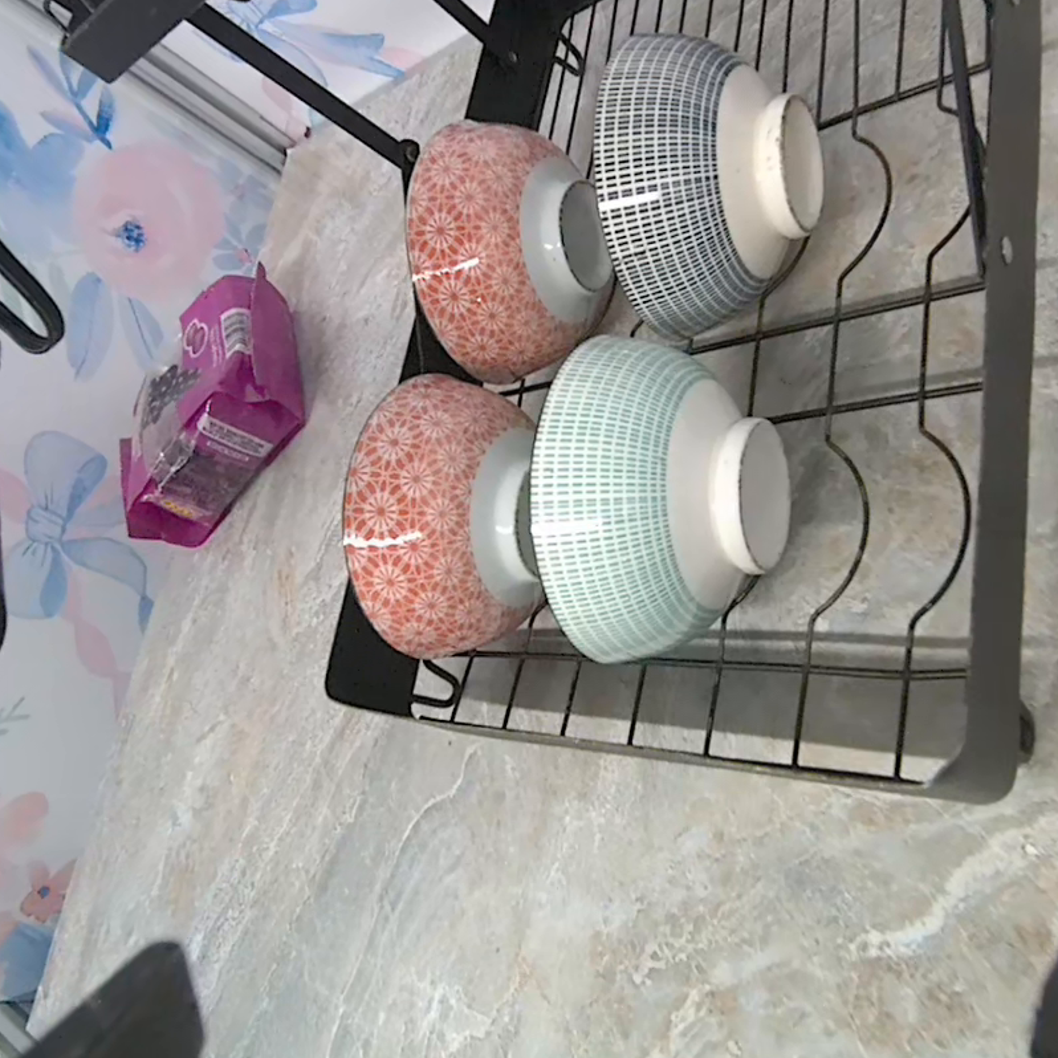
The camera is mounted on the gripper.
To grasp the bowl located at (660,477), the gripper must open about 0.09 m.
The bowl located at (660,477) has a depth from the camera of 0.29 m.
